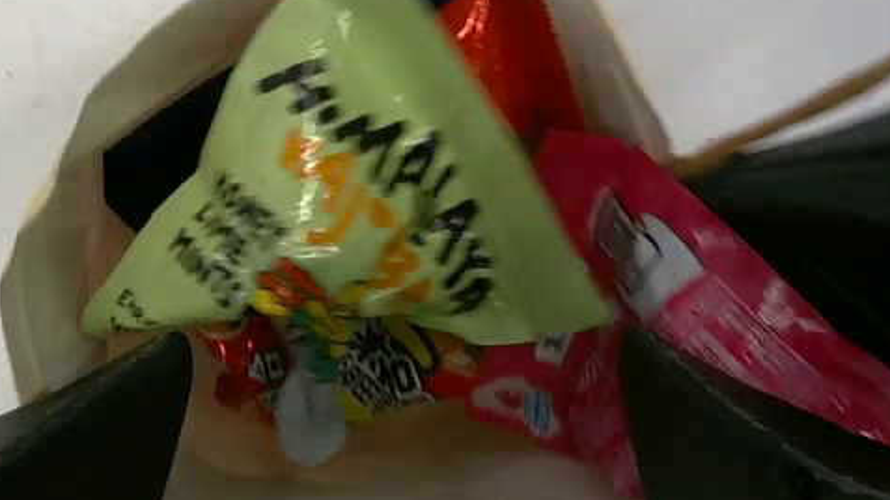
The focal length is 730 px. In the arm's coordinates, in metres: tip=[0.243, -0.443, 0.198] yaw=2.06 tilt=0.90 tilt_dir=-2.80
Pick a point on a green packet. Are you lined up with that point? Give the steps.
Green packet: pixel (362, 166)
Where the gripper would land if lowered vertically: (392, 327)
Gap right in the picture ~ -0.011 m
Gap up in the picture ~ 0.033 m
Picture right, in the arm's axes = (cos(yaw), sin(yaw)) = (cos(2.06), sin(2.06)) = (-0.470, 0.883)
Picture up, in the arm's axes = (-sin(yaw), cos(yaw)) = (-0.883, -0.470)
Move = gap right * picture right + gap up * picture up = -0.011 * (-0.470, 0.883) + 0.033 * (-0.883, -0.470) = (-0.024, -0.025) m
Goal = tip + move = (0.243, -0.443) + (-0.024, -0.025) = (0.219, -0.468) m
Length of the move = sqrt((-0.024)**2 + (-0.025)**2) = 0.035 m
Lined up (within 0.02 m)? 0.035 >= 0.02, so no
